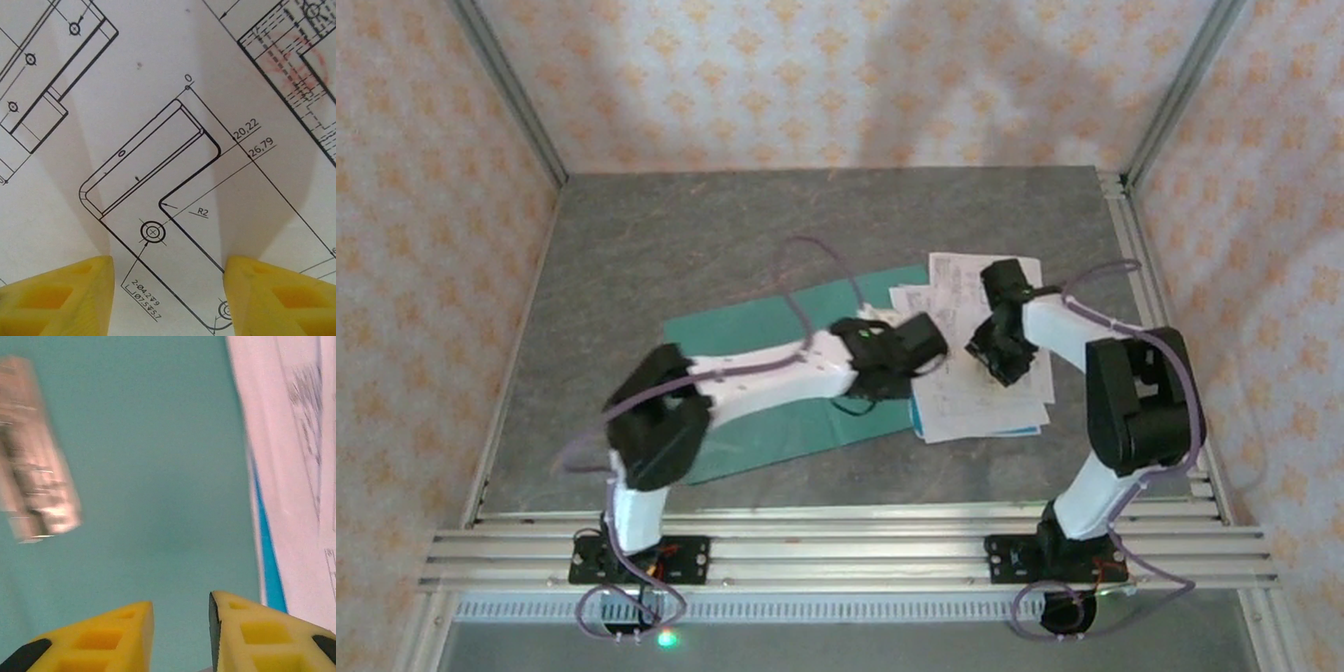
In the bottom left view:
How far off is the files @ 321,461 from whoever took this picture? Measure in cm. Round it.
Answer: about 16 cm
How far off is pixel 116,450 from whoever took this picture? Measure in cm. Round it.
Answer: about 16 cm
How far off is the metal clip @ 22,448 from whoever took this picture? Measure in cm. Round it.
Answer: about 15 cm
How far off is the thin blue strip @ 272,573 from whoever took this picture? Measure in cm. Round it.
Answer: about 16 cm
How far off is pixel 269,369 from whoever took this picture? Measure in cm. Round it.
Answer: about 16 cm
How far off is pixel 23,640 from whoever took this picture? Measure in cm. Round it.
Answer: about 16 cm
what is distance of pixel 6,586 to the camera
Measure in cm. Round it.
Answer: about 16 cm
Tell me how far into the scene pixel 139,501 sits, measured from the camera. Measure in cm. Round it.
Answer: about 16 cm
